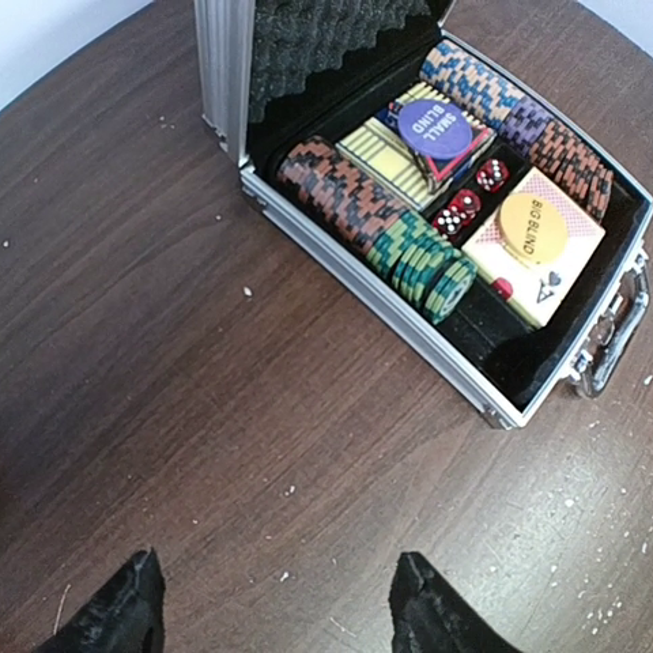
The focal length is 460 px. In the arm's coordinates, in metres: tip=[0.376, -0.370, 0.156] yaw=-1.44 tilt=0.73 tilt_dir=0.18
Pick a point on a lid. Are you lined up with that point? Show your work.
Lid: at (249, 34)
Spot straight below the gripper: (288, 522)
Offset right in the picture ≈ -0.010 m
Offset up in the picture ≈ 0.172 m
Picture right, in the arm's axes = (cos(yaw), sin(yaw)) = (cos(-1.44), sin(-1.44)) = (0.130, -0.991)
Picture up, in the arm's axes = (-sin(yaw), cos(yaw)) = (0.991, 0.130)
Move = offset right × picture right + offset up × picture up = -0.010 × (0.130, -0.991) + 0.172 × (0.991, 0.130) = (0.169, 0.032) m
Goal = tip + move = (0.376, -0.370) + (0.169, 0.032) = (0.545, -0.338) m
Distance to move = √(0.169² + 0.032²) = 0.172 m
Lined up (within 0.02 m)? 0.172 ≥ 0.02, so no
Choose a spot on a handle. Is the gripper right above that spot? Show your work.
Handle: at (596, 374)
Spot straight below the gripper: (288, 522)
Offset right in the picture ≈ 0.191 m
Offset up in the picture ≈ 0.074 m
Picture right, in the arm's axes = (cos(yaw), sin(yaw)) = (cos(-1.44), sin(-1.44)) = (0.130, -0.991)
Picture up, in the arm's axes = (-sin(yaw), cos(yaw)) = (0.991, 0.130)
Move = offset right × picture right + offset up × picture up = 0.191 × (0.130, -0.991) + 0.074 × (0.991, 0.130) = (0.098, -0.180) m
Goal = tip + move = (0.376, -0.370) + (0.098, -0.180) = (0.474, -0.550) m
Distance to move = √(0.098² + (-0.180)²) = 0.205 m
Lined up (within 0.02 m)? 0.205 ≥ 0.02, so no
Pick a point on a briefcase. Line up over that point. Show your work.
Briefcase: at (475, 218)
Spot straight below the gripper: (288, 522)
Offset right in the picture ≈ 0.115 m
Offset up in the picture ≈ 0.169 m
Picture right, in the arm's axes = (cos(yaw), sin(yaw)) = (cos(-1.44), sin(-1.44)) = (0.130, -0.991)
Picture up, in the arm's axes = (-sin(yaw), cos(yaw)) = (0.991, 0.130)
Move = offset right × picture right + offset up × picture up = 0.115 × (0.130, -0.991) + 0.169 × (0.991, 0.130) = (0.182, -0.092) m
Goal = tip + move = (0.376, -0.370) + (0.182, -0.092) = (0.558, -0.462) m
Distance to move = √(0.182² + (-0.092)²) = 0.204 m
Lined up before moving (within 0.02 m)? 0.204 ≥ 0.02, so no
